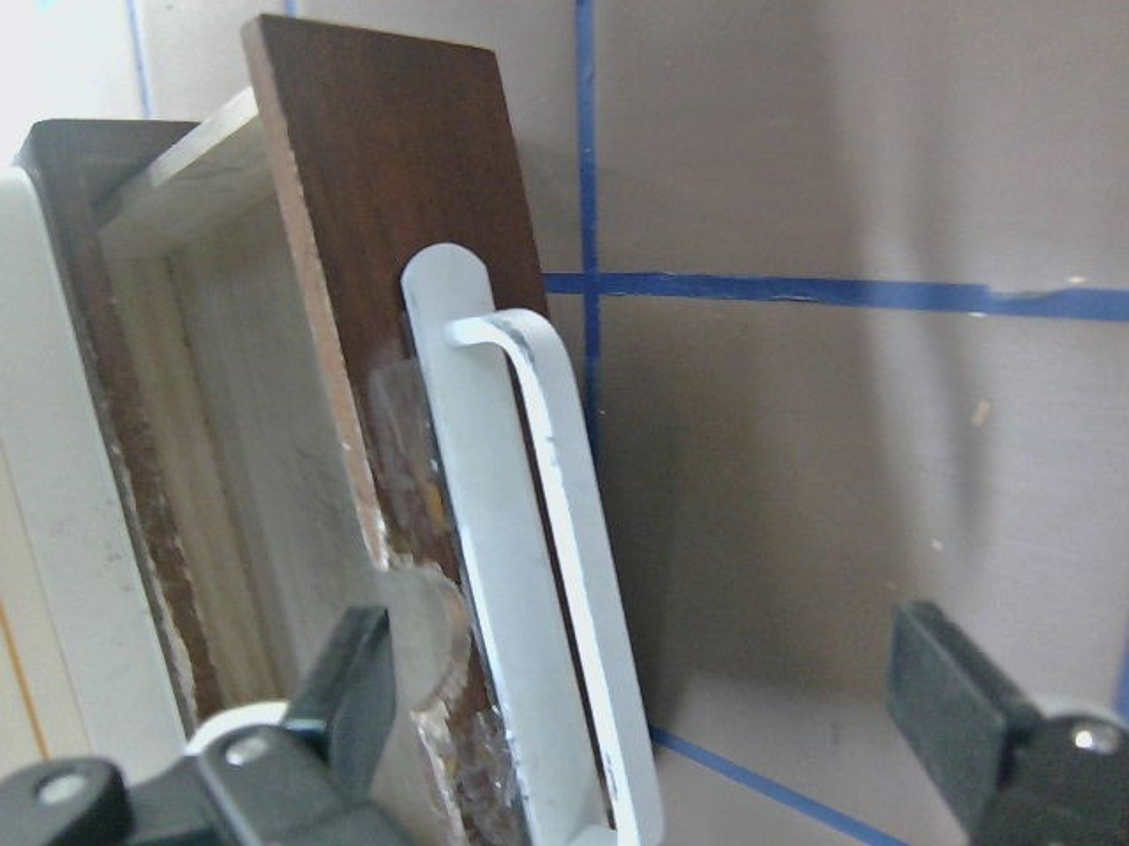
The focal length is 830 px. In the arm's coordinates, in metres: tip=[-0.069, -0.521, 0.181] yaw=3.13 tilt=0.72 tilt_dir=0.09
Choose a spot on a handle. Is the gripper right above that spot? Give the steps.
Handle: at (461, 330)
Going straight down, the gripper lands at: (967, 419)
Error right in the picture ≈ -0.079 m
Error up in the picture ≈ 0.045 m
Picture right, in the arm's axes = (cos(yaw), sin(yaw)) = (cos(3.13), sin(3.13)) = (-1.000, 0.012)
Picture up, in the arm's axes = (-sin(yaw), cos(yaw)) = (-0.012, -1.000)
Move = error right * picture right + error up * picture up = -0.079 * (-1.000, 0.012) + 0.045 * (-0.012, -1.000) = (0.078, -0.046) m
New position = tip + move = (-0.069, -0.521) + (0.078, -0.046) = (0.009, -0.567) m
Distance to move = sqrt(0.078^2 + (-0.046)^2) = 0.091 m
Lined up (within 0.02 m)? 0.091 >= 0.02, so no
